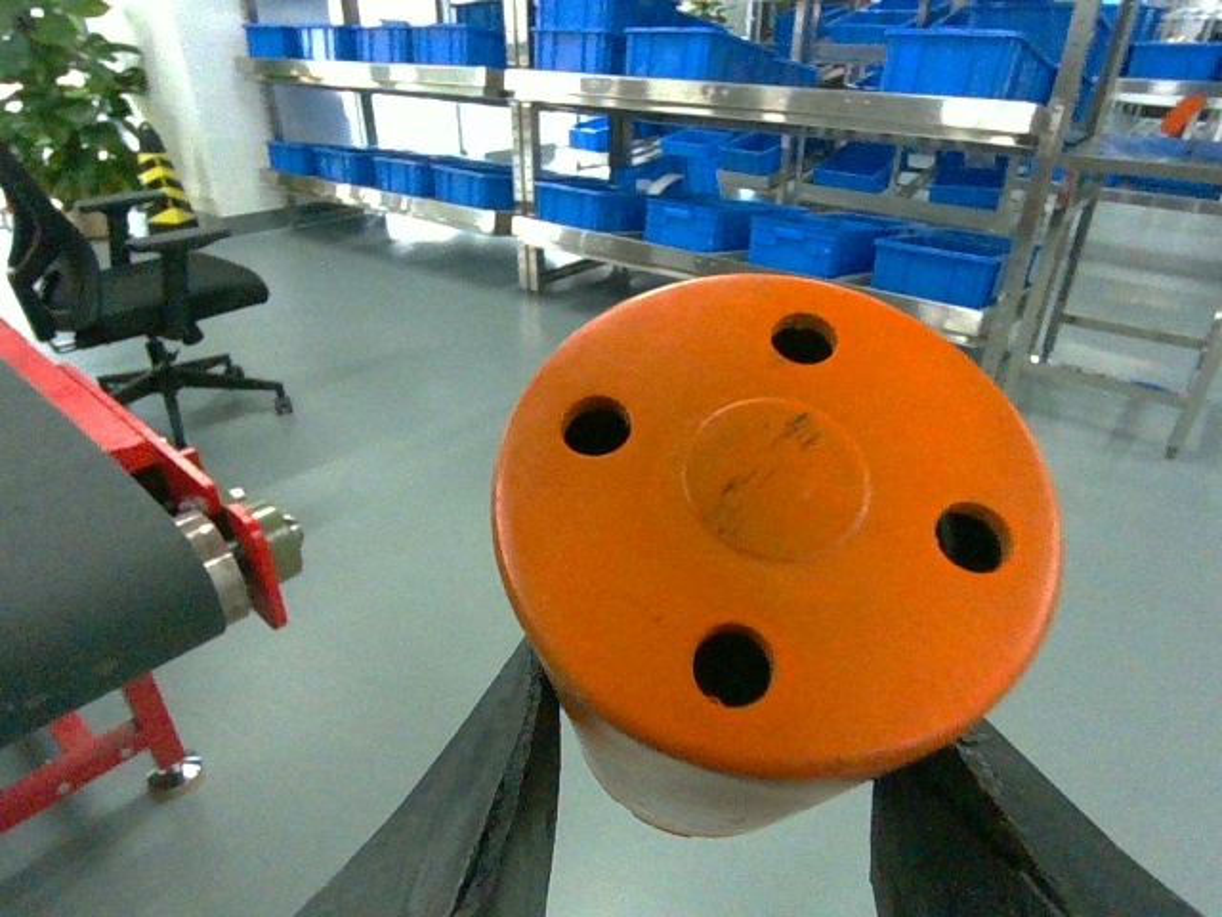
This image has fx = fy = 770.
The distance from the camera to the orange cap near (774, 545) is 0.062 metres.
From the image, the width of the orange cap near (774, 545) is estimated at 0.047 metres.
